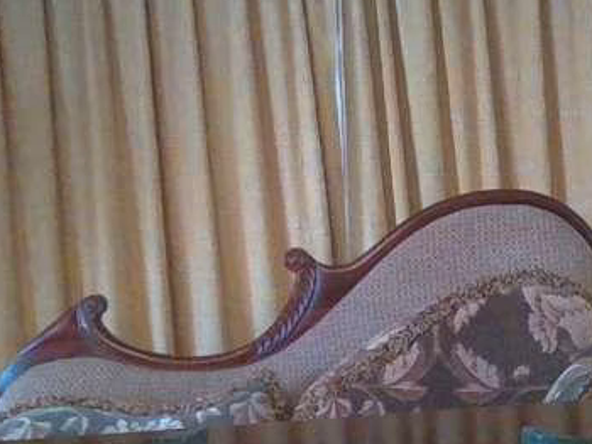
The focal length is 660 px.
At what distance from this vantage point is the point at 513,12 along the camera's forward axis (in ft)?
7.472

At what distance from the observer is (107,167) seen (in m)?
2.339

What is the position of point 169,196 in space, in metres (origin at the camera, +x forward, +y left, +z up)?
(2.315, 0.428, 0.082)

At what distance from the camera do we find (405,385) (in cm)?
139.9

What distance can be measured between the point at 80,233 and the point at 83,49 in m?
0.632

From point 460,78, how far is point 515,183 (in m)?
0.401

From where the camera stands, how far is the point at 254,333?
2298 millimetres

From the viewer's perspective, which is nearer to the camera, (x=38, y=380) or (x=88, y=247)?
(x=38, y=380)

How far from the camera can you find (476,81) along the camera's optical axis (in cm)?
226.9

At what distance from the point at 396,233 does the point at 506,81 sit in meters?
0.867

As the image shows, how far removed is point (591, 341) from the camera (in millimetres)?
1357

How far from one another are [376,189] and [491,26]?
0.685 metres

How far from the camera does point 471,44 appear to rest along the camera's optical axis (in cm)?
228.0

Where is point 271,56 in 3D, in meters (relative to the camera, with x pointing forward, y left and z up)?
(2.310, 0.079, 0.555)

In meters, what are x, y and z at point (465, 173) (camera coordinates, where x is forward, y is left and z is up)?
(2.262, -0.583, 0.166)

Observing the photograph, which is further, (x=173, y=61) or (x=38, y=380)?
(x=173, y=61)

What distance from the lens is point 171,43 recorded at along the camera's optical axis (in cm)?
234.1

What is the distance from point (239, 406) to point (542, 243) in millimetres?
838

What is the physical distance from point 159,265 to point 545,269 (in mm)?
1291

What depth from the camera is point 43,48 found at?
238.8cm
